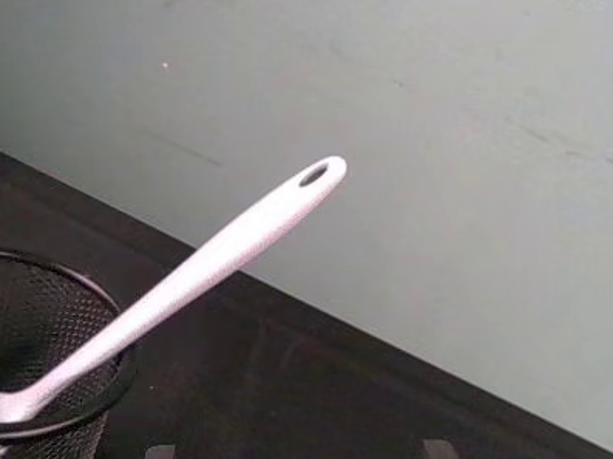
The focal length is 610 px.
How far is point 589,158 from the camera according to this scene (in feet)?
2.228

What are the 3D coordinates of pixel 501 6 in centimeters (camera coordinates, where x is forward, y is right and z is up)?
(64.5, 19.9, 22.9)

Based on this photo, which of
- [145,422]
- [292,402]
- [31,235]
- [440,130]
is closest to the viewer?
[145,422]

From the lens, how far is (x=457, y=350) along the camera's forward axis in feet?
2.612

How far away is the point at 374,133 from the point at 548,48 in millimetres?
199

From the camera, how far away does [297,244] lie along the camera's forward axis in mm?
792

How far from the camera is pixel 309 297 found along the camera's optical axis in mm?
814

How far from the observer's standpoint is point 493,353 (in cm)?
78.7

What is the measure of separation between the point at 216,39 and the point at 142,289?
0.417m

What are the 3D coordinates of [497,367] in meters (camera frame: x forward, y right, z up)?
(0.791, 0.242, -0.175)

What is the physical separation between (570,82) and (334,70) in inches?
9.80

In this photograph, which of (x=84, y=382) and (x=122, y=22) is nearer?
(x=84, y=382)

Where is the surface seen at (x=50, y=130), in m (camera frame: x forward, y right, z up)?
(0.811, -0.352, 0.136)

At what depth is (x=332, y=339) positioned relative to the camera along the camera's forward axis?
436 mm

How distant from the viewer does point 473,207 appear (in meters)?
0.724

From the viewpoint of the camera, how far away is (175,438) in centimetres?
32.2

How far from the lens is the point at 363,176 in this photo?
2.426 feet

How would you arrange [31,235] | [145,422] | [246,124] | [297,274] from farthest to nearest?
[297,274] → [246,124] → [31,235] → [145,422]

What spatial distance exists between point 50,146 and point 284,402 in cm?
60.7

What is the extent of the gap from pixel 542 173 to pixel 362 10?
26.9 centimetres

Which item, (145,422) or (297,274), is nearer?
(145,422)

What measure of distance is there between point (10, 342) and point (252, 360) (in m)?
0.180

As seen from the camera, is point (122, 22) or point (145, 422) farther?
point (122, 22)
